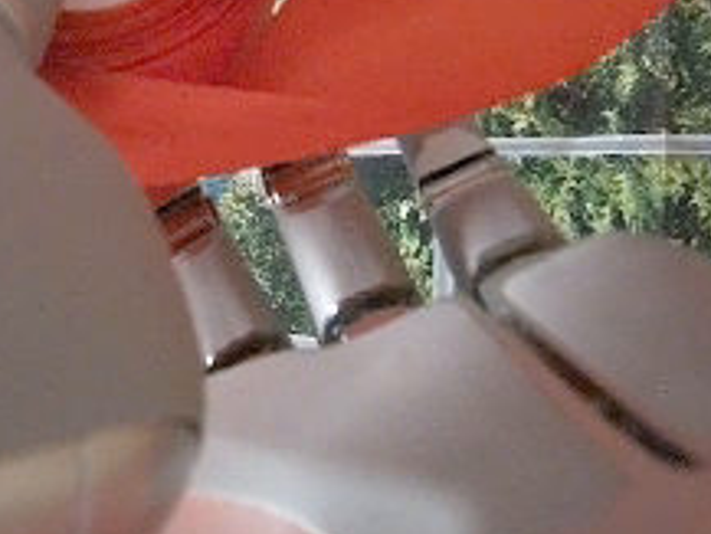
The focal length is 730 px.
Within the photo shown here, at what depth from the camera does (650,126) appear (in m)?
0.476

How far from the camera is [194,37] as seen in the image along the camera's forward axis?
0.121 m

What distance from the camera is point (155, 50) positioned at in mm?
118

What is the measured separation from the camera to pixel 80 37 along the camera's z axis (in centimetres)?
11.2

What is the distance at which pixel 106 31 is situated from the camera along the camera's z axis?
11.3cm

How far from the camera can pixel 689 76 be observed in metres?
0.474
